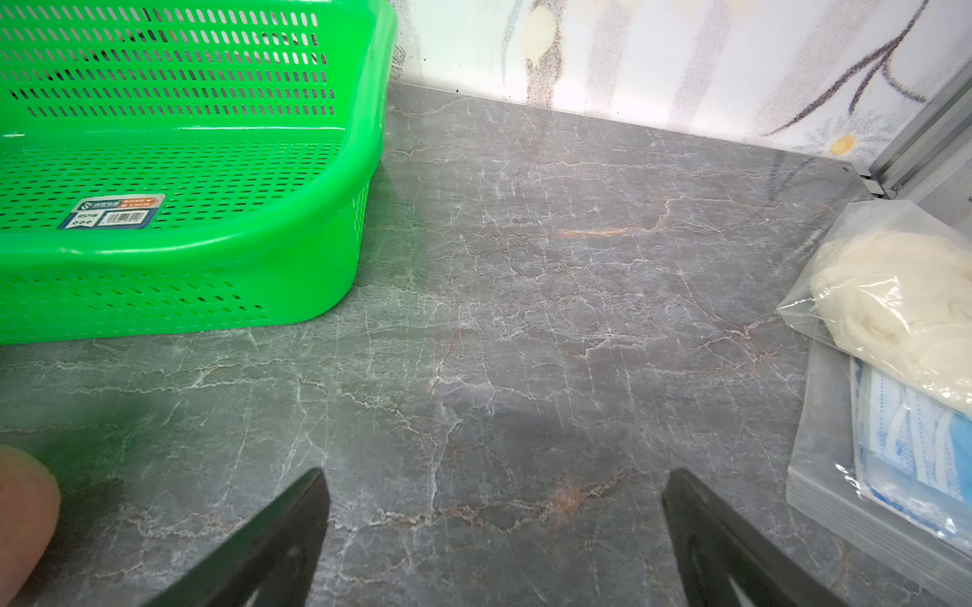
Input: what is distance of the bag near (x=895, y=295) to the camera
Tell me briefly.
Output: 181 mm.
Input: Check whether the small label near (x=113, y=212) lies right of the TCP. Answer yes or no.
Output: No
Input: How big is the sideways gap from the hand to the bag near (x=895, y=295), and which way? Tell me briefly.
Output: 214 mm to the right, roughly.
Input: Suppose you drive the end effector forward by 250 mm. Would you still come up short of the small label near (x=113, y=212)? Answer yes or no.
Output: No
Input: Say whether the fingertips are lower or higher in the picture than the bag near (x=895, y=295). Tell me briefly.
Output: The fingertips are lower in the picture.
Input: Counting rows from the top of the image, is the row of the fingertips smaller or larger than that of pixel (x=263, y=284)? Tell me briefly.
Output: The row number is larger for the fingertips.
